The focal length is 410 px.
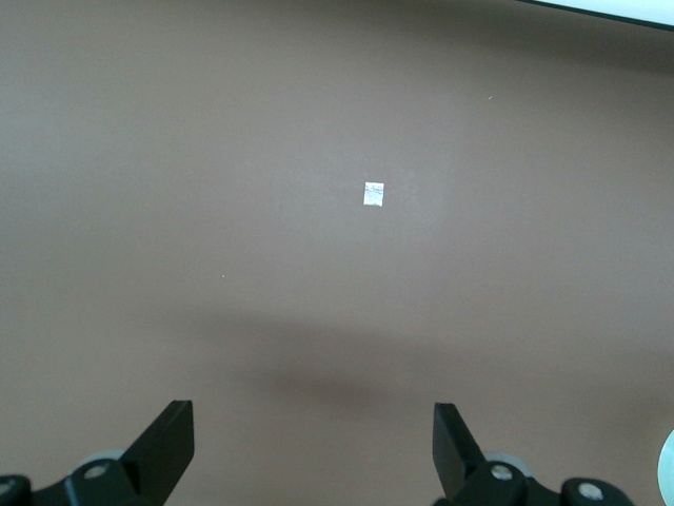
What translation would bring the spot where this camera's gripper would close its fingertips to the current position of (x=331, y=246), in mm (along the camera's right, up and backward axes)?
(-2, 77, -369)

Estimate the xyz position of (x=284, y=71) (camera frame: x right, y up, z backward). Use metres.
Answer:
(-0.072, 0.242, -0.528)

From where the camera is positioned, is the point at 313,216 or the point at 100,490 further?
the point at 313,216

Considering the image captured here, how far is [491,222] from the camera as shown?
0.530 meters

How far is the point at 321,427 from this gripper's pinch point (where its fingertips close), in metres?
0.410

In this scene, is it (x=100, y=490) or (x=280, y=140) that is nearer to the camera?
(x=100, y=490)

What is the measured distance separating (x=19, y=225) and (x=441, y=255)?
561mm

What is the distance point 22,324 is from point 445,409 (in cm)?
61.4

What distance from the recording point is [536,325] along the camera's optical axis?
1.747ft

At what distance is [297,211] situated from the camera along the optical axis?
53.3 centimetres

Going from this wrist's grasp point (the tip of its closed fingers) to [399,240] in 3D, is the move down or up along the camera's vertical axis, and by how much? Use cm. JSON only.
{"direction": "up", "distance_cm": 8.4}

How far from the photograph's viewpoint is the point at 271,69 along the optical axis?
1.731ft

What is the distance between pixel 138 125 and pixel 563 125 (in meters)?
0.555

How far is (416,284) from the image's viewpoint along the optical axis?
53.3cm

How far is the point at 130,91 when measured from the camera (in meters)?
0.531

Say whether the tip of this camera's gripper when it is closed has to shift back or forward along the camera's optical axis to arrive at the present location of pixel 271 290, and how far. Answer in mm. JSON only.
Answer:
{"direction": "forward", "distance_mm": 372}

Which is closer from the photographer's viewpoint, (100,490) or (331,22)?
(100,490)

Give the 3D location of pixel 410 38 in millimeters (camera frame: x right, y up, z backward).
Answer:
(90, 283, -524)

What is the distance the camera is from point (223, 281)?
1.761 feet

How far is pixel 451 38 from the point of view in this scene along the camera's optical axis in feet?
1.716

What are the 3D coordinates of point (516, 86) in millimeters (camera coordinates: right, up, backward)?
(228, 220, -524)

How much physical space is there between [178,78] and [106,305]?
0.314m

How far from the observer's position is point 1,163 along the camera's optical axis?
21.12 inches

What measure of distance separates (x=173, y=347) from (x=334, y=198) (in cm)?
29.0

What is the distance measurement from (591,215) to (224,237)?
0.479 metres
